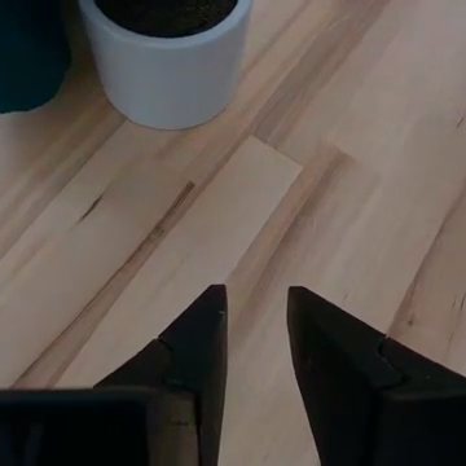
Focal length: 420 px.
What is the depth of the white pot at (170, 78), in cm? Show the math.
Real span ≈ 8.3 cm
Edges: (97, 64), (240, 64)
Span in pixels = 240 − 97 = 143 px
Distance = focal length × real span ÷ span in pixels = 420 × 8.3 ÷ 143 = 24.4 cm
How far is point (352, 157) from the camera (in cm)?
27.6
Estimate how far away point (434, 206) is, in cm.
26.9
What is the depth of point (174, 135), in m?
0.272
